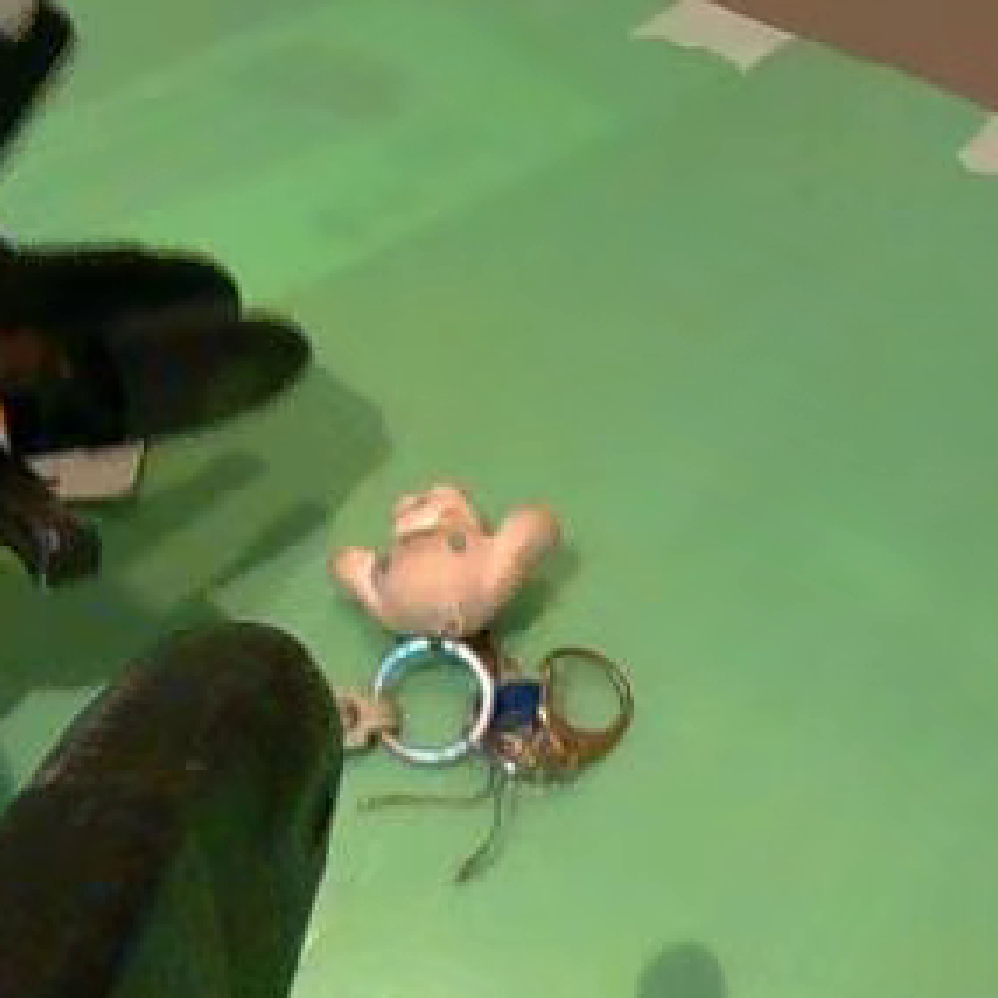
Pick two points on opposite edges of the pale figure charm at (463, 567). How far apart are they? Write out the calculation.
Actual span: about 3.6 cm
Edge pixels: (401, 500), (503, 610)
Apparent span = sqrt((503 - 401)^2 + (610 - 500)^2) = 150 px
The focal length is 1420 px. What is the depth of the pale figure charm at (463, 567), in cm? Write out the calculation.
Distance = focal length * actual span / apparent span = 1420 * 3.6 / 150 = 34.1 cm
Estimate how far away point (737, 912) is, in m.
0.293
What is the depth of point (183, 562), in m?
0.342
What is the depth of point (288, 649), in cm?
9.6
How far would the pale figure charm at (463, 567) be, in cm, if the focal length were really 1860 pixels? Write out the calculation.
Distance = focal length * actual span / apparent span = 1860 * 3.6 / 150 = 44.6 cm
